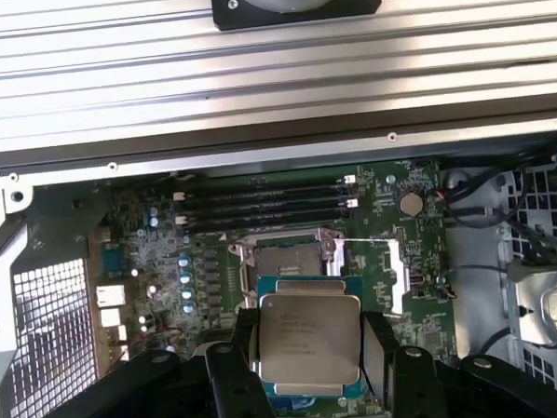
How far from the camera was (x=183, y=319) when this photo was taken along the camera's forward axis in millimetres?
331

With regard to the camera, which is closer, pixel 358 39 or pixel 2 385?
pixel 2 385

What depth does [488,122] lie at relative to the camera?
177 mm

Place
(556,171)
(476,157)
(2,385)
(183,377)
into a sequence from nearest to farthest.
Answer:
(183,377), (2,385), (556,171), (476,157)

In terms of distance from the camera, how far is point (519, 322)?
24.5 cm

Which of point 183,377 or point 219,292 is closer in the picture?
point 183,377

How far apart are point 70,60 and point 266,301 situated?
13.24 inches

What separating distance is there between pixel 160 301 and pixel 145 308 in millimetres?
15

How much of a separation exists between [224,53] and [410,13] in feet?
0.599

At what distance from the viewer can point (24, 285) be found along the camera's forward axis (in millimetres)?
228

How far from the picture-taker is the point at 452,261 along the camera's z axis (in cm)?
34.1

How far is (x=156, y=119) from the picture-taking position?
353mm

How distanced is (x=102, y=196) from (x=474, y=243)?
1.071ft

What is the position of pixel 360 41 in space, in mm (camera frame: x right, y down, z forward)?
(79, -160, 350)

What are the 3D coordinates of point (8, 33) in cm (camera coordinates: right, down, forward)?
(-26.2, -17.1, 35.6)

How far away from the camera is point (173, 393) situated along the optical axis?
0.099 meters

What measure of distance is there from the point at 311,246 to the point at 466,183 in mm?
154

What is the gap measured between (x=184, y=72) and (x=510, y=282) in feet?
1.072

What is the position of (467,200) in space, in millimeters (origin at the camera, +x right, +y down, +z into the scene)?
(177, -8, 343)

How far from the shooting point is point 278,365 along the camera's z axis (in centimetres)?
15.4

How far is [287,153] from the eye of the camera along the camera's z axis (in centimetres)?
18.0

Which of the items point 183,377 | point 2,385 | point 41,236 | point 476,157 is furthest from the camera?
point 476,157

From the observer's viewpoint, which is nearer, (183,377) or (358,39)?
(183,377)
